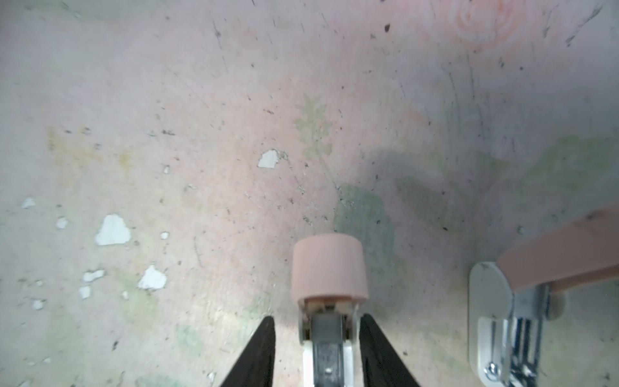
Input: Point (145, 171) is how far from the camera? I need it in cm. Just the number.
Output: 12.8
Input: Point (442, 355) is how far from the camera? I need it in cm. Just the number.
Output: 12.4
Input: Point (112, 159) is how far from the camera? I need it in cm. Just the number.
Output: 12.8
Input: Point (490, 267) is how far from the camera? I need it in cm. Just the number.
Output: 10.7
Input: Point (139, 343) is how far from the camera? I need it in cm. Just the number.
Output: 12.9
